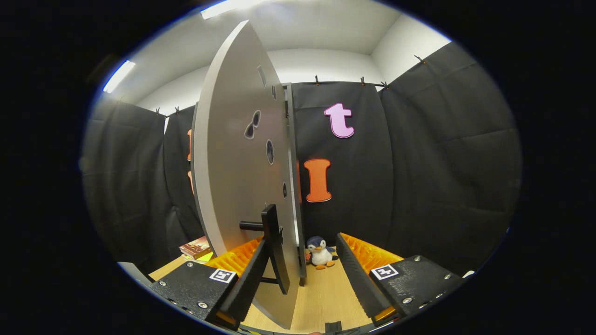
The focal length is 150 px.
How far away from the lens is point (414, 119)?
2.259 feet

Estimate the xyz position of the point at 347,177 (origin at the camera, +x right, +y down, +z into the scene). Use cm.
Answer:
(27.6, 3.2, 90.7)

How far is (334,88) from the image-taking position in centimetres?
92.1

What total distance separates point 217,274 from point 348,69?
1906mm

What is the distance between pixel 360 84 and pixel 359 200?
0.971 metres

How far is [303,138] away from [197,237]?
1.261m

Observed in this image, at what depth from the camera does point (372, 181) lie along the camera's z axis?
889 millimetres

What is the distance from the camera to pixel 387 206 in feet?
2.858

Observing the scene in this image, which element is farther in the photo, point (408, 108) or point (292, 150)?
point (408, 108)

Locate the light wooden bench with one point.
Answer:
(326,293)

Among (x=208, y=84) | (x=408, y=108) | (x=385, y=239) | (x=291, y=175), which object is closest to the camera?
(x=208, y=84)

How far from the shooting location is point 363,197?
0.894 metres

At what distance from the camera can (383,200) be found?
2.874 ft

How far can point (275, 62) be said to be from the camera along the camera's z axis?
120.5cm

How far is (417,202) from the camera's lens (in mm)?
694

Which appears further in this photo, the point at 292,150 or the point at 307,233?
the point at 307,233

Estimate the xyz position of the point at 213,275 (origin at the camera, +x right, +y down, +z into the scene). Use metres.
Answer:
(-0.055, 0.074, 0.062)

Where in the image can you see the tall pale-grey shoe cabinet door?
[237,172]

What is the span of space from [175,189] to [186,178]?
162 millimetres
